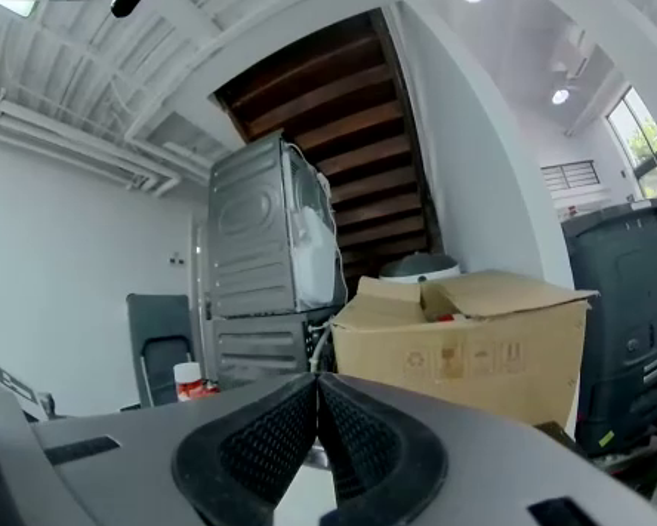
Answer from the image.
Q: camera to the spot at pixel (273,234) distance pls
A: 0.893 meters
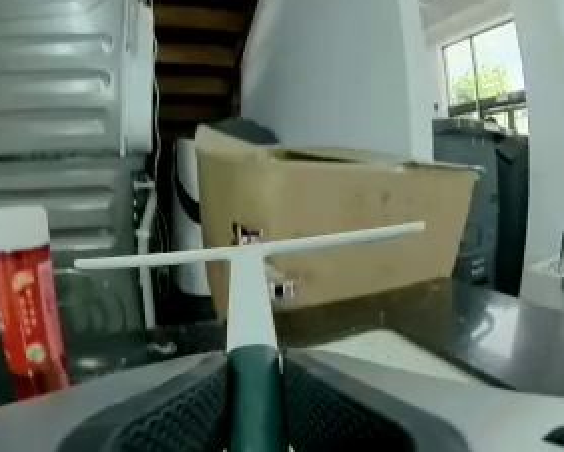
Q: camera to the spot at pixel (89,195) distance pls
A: 0.596 meters
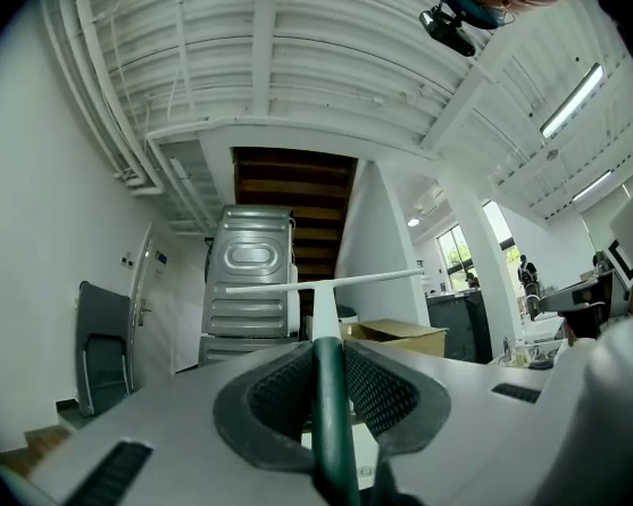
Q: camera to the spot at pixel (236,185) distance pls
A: 1.594 meters
